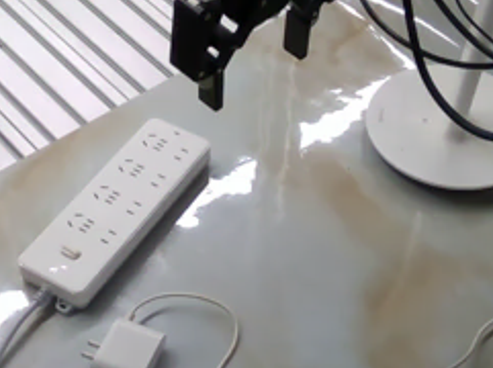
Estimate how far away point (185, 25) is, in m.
0.656
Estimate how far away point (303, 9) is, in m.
0.706
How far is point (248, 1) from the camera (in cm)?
66.4
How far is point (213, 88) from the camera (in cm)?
70.8
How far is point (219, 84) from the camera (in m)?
0.704
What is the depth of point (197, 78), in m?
0.705
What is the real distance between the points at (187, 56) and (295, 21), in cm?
11.3
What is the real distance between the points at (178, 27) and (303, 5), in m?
0.104
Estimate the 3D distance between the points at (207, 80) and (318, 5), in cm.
10.8
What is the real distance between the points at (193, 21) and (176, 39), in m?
0.029
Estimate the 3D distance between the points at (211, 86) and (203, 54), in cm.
4.3
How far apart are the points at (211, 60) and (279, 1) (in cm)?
6.7
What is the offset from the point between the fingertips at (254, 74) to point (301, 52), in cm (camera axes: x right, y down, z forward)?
3.8, -2.0, 0.8
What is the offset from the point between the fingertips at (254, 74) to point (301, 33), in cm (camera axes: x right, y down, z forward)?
3.7, -3.1, -0.4
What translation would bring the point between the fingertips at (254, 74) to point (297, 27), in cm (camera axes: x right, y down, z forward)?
3.3, -3.6, -0.4
